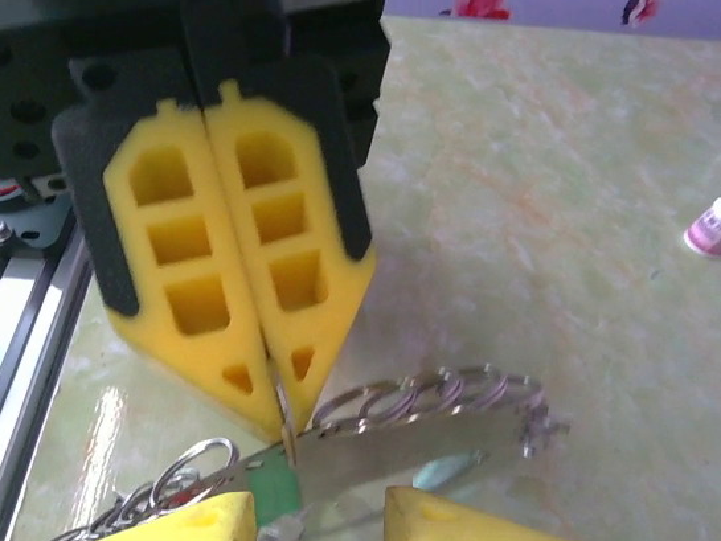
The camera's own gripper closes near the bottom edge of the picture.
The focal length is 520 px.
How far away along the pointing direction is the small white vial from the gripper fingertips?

26.0 cm

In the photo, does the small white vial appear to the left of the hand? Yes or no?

no

